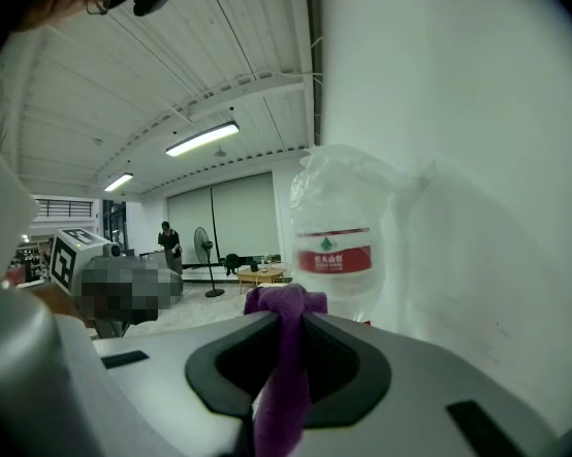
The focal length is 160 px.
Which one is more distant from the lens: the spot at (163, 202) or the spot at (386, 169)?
The spot at (163, 202).

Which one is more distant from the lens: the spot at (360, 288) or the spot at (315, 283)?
The spot at (315, 283).

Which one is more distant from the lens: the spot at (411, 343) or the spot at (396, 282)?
The spot at (396, 282).

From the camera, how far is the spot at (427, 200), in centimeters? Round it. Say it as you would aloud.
Twenty-nine centimetres.

